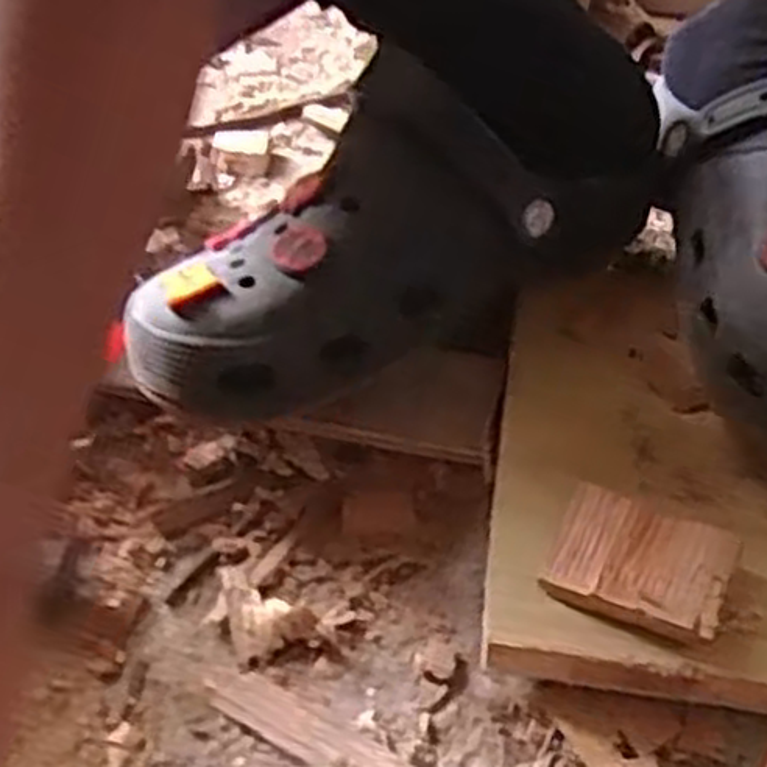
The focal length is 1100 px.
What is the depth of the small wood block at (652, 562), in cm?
38.8
